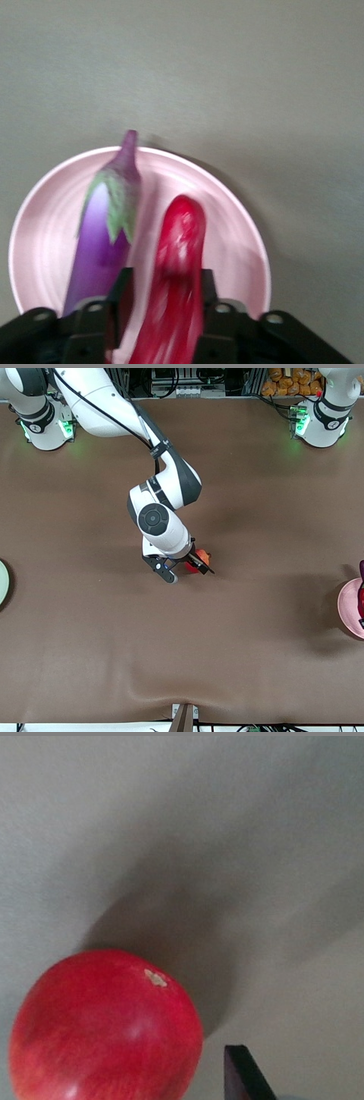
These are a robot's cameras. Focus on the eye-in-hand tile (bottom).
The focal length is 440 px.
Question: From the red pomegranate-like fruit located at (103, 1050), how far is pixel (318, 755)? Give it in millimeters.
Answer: Somewhere around 136 millimeters.

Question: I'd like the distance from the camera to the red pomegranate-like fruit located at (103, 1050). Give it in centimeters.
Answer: That's 14.6 centimeters.

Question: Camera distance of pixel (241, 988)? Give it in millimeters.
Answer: Looks like 210 millimeters.

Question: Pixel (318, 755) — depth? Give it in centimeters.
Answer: Roughly 17.4 centimeters from the viewpoint.

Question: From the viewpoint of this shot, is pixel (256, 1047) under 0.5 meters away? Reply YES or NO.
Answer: YES

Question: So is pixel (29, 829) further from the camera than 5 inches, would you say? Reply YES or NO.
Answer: YES

